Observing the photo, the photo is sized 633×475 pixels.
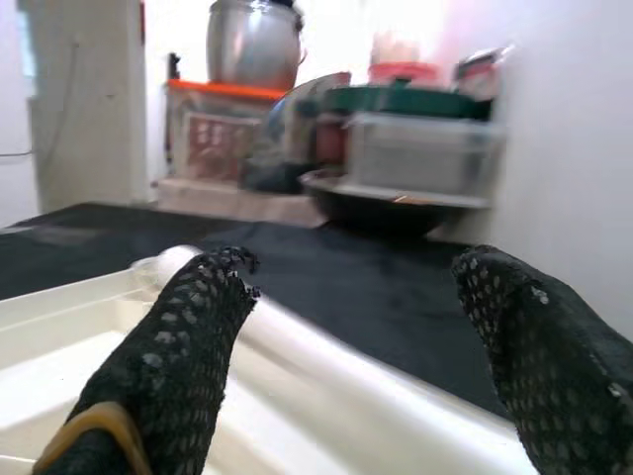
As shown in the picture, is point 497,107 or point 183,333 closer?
point 183,333

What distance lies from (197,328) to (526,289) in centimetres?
6.0

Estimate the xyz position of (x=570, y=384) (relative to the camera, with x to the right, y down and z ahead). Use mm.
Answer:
(39, 23, 62)

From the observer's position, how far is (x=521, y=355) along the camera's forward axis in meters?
0.07

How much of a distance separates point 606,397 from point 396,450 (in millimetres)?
181

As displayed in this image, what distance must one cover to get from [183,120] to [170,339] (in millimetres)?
1119

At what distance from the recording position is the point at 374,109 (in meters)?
0.76

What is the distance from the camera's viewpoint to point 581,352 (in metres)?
0.06

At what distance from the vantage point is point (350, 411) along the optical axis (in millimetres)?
234

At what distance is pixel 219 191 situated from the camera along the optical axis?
1.10 m

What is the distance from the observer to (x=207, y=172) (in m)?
1.12

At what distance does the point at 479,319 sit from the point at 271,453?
7.73 inches

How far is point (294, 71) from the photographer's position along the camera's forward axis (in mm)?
1199

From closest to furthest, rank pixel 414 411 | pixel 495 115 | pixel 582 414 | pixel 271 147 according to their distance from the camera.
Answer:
pixel 582 414
pixel 414 411
pixel 495 115
pixel 271 147

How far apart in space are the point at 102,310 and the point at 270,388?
19.2 centimetres

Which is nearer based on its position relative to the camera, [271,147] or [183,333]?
[183,333]

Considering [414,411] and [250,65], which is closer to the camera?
[414,411]

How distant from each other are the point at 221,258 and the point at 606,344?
71mm

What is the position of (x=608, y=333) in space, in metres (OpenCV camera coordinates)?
(0.045, 0.016, 0.062)

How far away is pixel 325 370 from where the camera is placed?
254 mm

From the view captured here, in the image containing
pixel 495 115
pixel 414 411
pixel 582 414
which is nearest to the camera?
pixel 582 414

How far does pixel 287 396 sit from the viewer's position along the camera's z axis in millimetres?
260

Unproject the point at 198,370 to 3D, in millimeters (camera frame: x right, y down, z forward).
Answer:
(-19, 23, 66)
